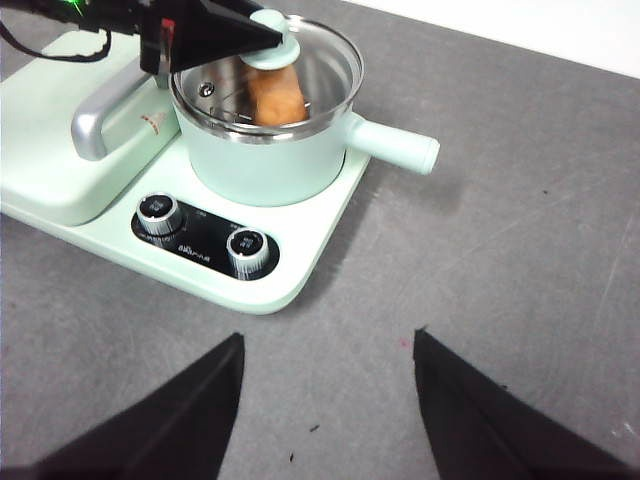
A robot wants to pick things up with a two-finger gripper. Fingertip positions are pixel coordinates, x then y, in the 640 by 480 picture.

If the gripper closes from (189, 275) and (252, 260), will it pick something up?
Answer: No

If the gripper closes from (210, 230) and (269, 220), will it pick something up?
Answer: No

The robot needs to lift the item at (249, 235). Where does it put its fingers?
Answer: [[215, 257], [281, 249]]

